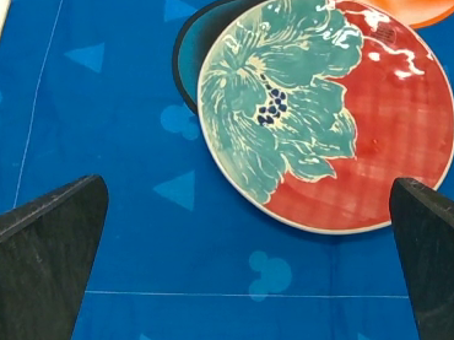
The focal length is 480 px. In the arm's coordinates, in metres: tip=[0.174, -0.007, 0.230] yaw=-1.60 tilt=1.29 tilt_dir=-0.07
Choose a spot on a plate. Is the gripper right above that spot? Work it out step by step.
Plate: pixel (328, 112)
Going straight down, the gripper lands at: (222, 274)
Offset right in the picture: about 0.084 m
Offset up in the picture: about 0.134 m
Picture right, in the arm's axes = (cos(yaw), sin(yaw)) = (cos(-1.60), sin(-1.60)) = (-0.029, -1.000)
Picture up, in the arm's axes = (-sin(yaw), cos(yaw)) = (1.000, -0.029)
Move = offset right * picture right + offset up * picture up = 0.084 * (-0.029, -1.000) + 0.134 * (1.000, -0.029) = (0.132, -0.088) m
Target = tip + move = (0.174, -0.007) + (0.132, -0.088) = (0.306, -0.095) m
Distance to move = sqrt(0.132^2 + (-0.088)^2) = 0.159 m
Lined up (within 0.02 m)? 0.159 >= 0.02, so no
